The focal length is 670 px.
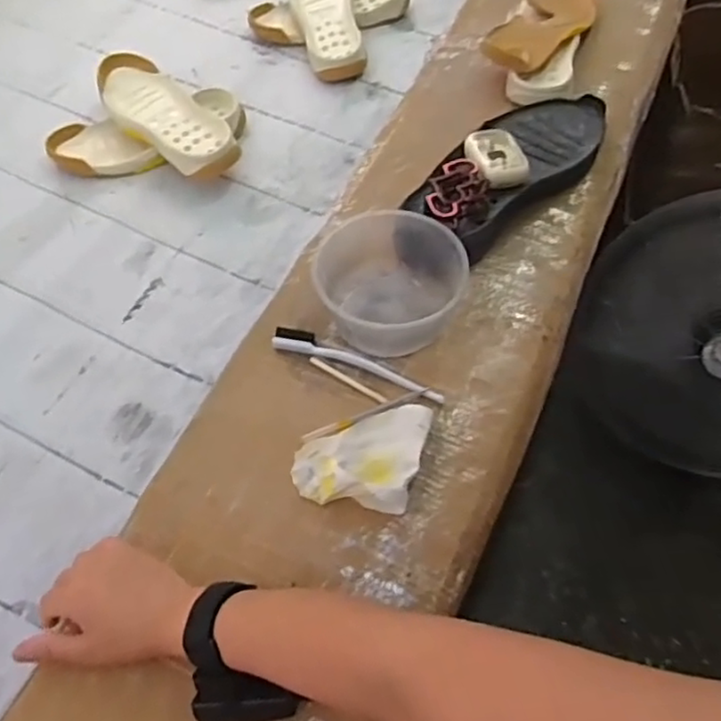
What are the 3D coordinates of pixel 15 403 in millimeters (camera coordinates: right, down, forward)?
(-334, 42, 642)

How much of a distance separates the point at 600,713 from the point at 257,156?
72.4 cm

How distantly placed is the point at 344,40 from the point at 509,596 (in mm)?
986

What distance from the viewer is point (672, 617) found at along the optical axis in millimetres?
1161

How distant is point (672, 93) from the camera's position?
1.15 metres

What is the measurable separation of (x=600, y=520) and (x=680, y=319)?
0.40 metres

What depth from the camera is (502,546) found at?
1299mm

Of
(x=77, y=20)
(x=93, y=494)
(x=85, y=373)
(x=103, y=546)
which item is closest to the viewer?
(x=103, y=546)

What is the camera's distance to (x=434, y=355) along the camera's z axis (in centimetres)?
63.3

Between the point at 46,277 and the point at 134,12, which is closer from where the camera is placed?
the point at 46,277

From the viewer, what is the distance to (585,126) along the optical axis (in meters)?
0.78

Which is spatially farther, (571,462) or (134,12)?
(571,462)

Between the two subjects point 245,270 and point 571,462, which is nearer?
point 245,270

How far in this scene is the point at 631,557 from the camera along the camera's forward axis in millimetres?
1211

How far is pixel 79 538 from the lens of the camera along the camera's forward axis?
22.38 inches

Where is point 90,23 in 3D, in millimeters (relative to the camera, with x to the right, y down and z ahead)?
(-403, -503, 994)

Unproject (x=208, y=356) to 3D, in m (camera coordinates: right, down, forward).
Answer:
(-0.154, -0.004, 0.674)

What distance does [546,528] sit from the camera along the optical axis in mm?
1272

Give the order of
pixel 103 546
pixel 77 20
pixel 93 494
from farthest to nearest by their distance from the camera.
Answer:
pixel 77 20, pixel 93 494, pixel 103 546

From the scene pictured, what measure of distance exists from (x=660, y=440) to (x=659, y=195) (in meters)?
0.46

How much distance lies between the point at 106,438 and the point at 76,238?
26.5cm

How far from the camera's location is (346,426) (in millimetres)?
584

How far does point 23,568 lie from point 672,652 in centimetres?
105.9
